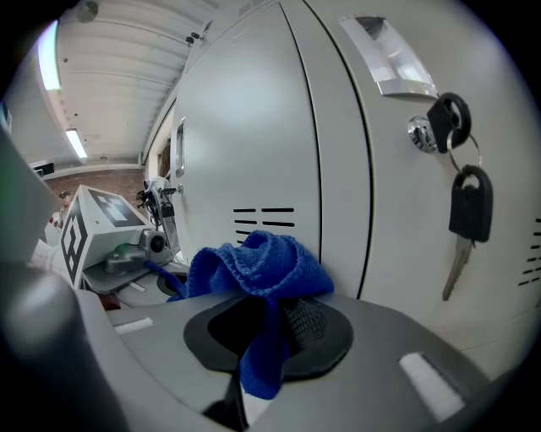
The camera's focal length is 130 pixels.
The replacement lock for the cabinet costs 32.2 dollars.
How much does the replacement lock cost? 32.2 dollars
Is pixel (314, 287) farther from the camera than pixel (214, 120), or is it the other way around? Reply in plain English. Comparing pixel (214, 120) and pixel (314, 287), the more distant object is pixel (214, 120).
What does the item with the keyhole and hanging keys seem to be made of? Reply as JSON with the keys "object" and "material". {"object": "cabinet door", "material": "painted metal"}
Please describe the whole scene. A blue cloth lies bunched up over a dark part of a grey gripper, in front of pale grey cabinets with vent slots. Two keys with black heads are at a lock on the right, one in the lock and one hanging down. On the left are a white box-like object with black and white markings, other equipment and ceiling lights.
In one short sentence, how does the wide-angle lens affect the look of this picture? The view is curved and distorted, with dark, rounded corners.
